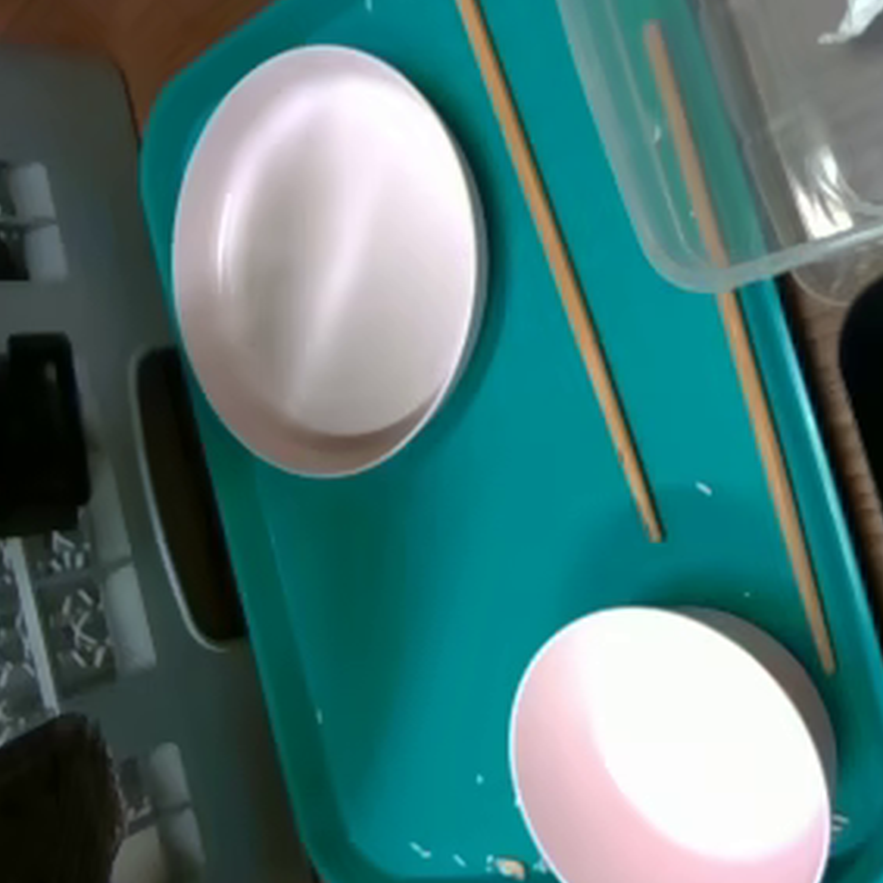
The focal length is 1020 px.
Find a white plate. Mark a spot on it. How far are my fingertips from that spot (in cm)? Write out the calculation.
Where the fingertips would meet: at (595, 773), depth ≈ 9.5 cm
White plate: at (332, 251), depth ≈ 45.7 cm
Forward = object depth - fingertip depth = 45.7 - 9.5 = 36.2 cm
Right of the fingertips ≈ -11.9 cm
Down from the fingertips ≈ -10.2 cm
Total distance = sqrt(forward^2 + right^2 + down^2) = sqrt(36.2^2 + (-11.9)^2 + (-10.2)^2) = 39.4 cm
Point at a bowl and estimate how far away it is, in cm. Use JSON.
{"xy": [672, 737], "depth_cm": 37.8}
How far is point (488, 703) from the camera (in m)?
0.433
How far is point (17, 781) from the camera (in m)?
0.080
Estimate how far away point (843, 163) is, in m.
0.336
